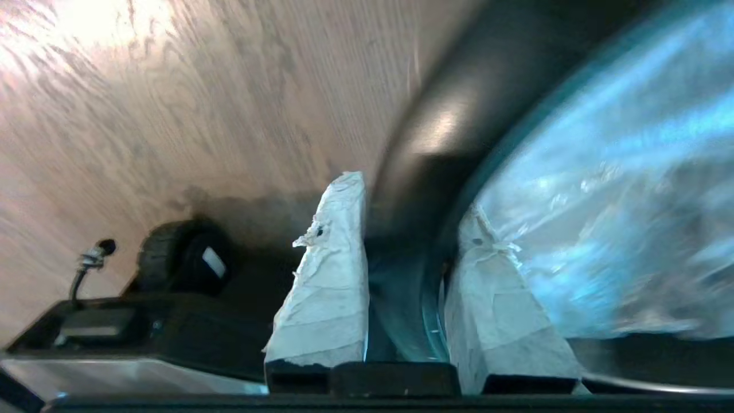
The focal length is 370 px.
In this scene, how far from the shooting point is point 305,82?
419mm

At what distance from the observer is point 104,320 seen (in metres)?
0.415

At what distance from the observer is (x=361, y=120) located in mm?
438

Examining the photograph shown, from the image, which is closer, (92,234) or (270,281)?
(270,281)

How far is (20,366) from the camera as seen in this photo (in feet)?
1.399

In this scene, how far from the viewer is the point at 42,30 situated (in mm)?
427

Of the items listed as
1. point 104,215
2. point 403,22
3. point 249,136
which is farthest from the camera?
point 104,215

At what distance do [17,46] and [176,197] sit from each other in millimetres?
254

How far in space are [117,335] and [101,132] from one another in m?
0.288

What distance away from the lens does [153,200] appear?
58.8 cm

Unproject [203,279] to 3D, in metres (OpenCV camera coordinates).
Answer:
(-0.237, 0.103, 0.532)

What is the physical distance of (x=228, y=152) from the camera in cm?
50.0

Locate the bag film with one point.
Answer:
(607,195)

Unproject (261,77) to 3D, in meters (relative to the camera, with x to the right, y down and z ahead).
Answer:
(-0.122, -0.150, 0.423)

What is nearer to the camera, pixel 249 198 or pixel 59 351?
pixel 59 351

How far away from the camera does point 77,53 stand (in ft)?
1.440

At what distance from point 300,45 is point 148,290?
37.5 cm

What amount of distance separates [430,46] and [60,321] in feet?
1.784
